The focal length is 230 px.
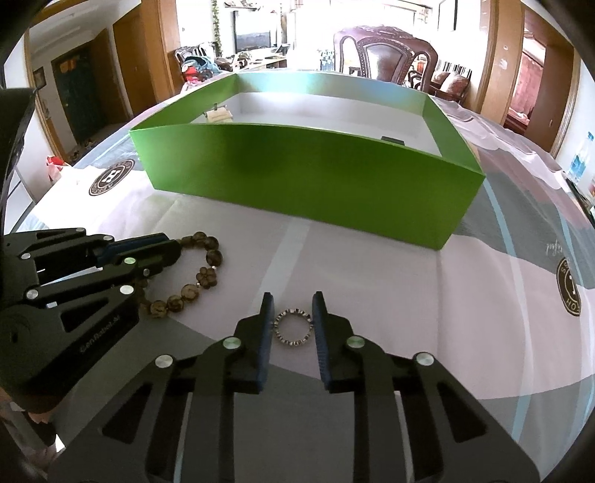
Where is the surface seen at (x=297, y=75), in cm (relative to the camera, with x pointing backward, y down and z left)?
(-25.0, -22.5, -0.5)

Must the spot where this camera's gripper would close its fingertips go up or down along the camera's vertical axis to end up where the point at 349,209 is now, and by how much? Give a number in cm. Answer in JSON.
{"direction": "up", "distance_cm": 5.8}

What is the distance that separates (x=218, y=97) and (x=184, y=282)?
0.829 feet

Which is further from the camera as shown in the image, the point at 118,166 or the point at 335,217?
the point at 118,166

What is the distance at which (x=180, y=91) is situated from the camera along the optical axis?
2.26m

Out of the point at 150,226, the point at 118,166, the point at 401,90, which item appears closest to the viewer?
the point at 150,226

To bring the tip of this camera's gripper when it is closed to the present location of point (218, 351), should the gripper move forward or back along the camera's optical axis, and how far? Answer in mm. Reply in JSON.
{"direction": "back", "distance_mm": 59}

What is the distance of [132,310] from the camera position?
80 mm

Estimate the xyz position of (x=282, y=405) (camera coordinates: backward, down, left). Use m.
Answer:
(-0.095, 0.084, 0.006)

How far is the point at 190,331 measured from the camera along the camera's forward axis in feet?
0.39

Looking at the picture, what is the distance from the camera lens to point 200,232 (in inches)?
6.36

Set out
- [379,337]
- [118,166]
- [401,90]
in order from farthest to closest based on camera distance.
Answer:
[118,166] → [401,90] → [379,337]

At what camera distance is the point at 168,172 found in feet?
0.58

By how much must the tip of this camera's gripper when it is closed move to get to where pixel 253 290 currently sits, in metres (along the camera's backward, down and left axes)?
(-0.008, -0.006, 0.026)

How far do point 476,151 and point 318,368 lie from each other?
0.37 metres

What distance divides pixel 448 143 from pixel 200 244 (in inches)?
8.66

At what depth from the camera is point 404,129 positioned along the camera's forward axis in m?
0.26

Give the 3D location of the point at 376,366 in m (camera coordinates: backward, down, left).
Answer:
(-0.063, 0.040, -0.027)

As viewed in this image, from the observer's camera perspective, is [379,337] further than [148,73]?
No

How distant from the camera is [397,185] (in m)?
0.12

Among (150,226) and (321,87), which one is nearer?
(150,226)

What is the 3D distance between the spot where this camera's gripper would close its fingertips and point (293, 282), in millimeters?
16

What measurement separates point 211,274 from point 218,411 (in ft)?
0.34

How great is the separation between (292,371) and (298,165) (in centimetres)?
11.9

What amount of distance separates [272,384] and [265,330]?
40 mm

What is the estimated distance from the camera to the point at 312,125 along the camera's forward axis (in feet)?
0.90

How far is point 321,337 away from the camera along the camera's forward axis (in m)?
0.09
